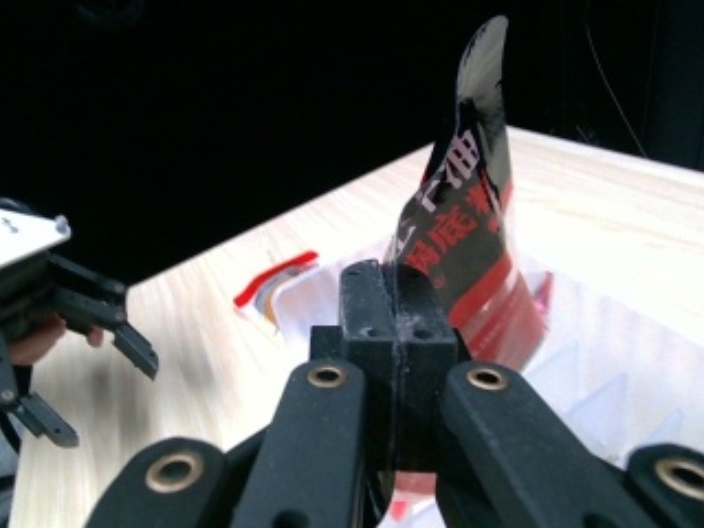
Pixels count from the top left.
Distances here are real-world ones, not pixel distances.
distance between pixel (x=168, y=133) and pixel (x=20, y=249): 80.9cm
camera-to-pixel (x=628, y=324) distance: 20.9cm
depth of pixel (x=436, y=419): 7.6cm
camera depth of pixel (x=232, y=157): 107.5cm
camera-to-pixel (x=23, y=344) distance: 32.1cm
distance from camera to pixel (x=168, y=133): 99.9cm
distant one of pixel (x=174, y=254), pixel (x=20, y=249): pixel (x=174, y=254)
